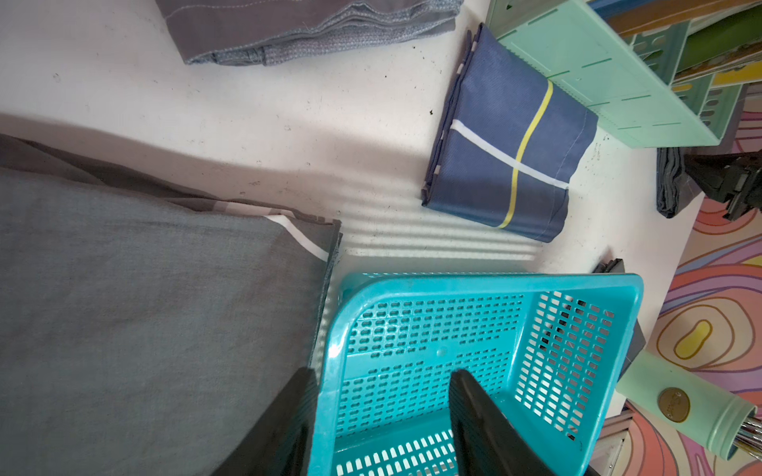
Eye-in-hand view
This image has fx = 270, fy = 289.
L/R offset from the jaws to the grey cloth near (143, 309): left by 6 inches
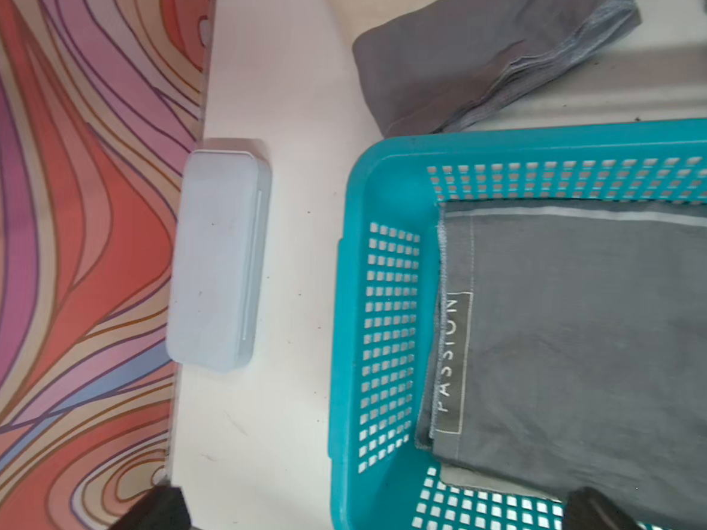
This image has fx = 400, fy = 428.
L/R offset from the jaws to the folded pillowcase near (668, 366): right by 8 inches
